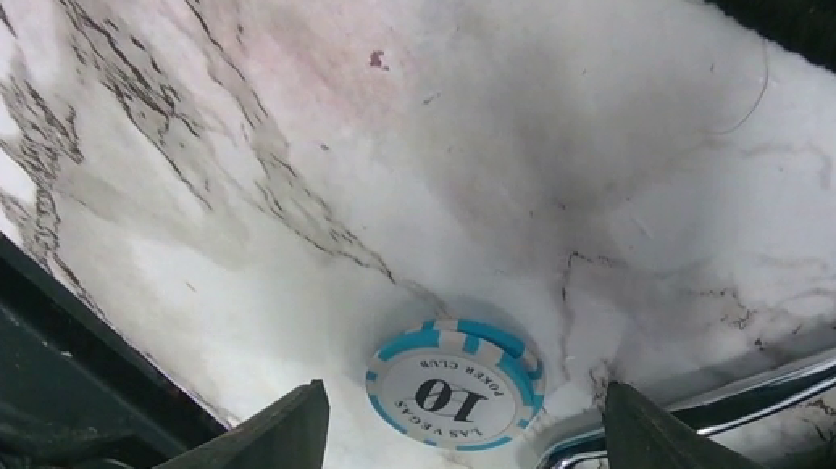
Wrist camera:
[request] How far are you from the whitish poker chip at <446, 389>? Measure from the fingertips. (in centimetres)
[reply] Looks like 0.5 cm.
